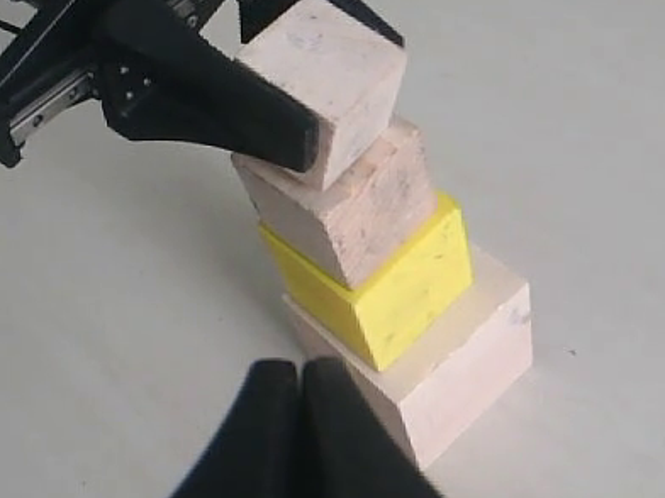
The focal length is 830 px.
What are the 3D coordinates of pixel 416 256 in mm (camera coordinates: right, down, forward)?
(33, 3, 330)

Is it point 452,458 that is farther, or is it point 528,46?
point 528,46

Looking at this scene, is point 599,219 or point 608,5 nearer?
point 599,219

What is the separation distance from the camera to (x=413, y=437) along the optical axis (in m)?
0.388

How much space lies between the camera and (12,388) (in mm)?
498

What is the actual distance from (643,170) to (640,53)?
0.097 meters

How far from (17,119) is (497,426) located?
0.281 metres

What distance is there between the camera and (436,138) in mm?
539

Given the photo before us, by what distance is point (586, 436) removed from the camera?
0.415 m

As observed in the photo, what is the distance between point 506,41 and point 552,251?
0.574 feet

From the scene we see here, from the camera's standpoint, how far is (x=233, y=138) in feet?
0.853

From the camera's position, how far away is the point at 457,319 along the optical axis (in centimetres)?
37.0

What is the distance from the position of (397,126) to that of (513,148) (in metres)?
0.245

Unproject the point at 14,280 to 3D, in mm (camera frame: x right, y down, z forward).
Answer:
(-209, 21, 545)

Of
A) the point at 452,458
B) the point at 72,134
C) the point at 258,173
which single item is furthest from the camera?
the point at 72,134

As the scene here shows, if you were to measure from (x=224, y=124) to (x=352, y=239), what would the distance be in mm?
68

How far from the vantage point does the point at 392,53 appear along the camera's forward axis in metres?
0.251

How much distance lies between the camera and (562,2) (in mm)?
584

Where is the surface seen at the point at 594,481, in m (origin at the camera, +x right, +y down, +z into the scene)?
(0.120, 0.106, 0.403)

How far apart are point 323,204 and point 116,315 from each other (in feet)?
0.878

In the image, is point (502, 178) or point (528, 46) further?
point (528, 46)

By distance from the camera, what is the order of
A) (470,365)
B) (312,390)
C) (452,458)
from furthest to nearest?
(452,458)
(470,365)
(312,390)

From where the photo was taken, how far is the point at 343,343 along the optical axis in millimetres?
374
